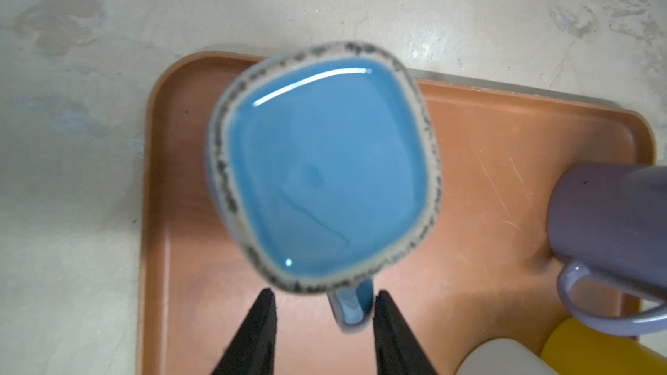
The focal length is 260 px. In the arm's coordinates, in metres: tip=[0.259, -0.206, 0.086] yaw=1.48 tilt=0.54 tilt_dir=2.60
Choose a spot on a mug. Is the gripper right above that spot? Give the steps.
Mug: pixel (632, 223)
Going straight down, the gripper lands at: (302, 246)
Error right in the picture ~ 0.200 m
Error up in the picture ~ 0.014 m
Picture right, in the arm's axes = (cos(yaw), sin(yaw)) = (cos(1.48), sin(1.48)) = (0.091, 0.996)
Picture up, in the arm's axes = (-sin(yaw), cos(yaw)) = (-0.996, 0.091)
Move = error right * picture right + error up * picture up = 0.200 * (0.091, 0.996) + 0.014 * (-0.996, 0.091) = (0.004, 0.200) m
Target = tip + move = (0.259, -0.206) + (0.004, 0.200) = (0.263, -0.006) m
Length of the move = sqrt(0.004**2 + 0.200**2) = 0.200 m
Lined up (within 0.02 m)? 0.200 >= 0.02, so no
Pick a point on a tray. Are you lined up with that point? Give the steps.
Tray: pixel (472, 289)
Going straight down, the gripper lands at: (302, 246)
Error right in the picture ~ 0.128 m
Error up in the picture ~ -0.039 m
Picture right, in the arm's axes = (cos(yaw), sin(yaw)) = (cos(1.48), sin(1.48)) = (0.091, 0.996)
Picture up, in the arm's axes = (-sin(yaw), cos(yaw)) = (-0.996, 0.091)
Move = error right * picture right + error up * picture up = 0.128 * (0.091, 0.996) + (-0.039) * (-0.996, 0.091) = (0.050, 0.124) m
Target = tip + move = (0.259, -0.206) + (0.050, 0.124) = (0.309, -0.082) m
Length of the move = sqrt(0.050**2 + 0.124**2) = 0.134 m
Lined up (within 0.02 m)? 0.134 >= 0.02, so no
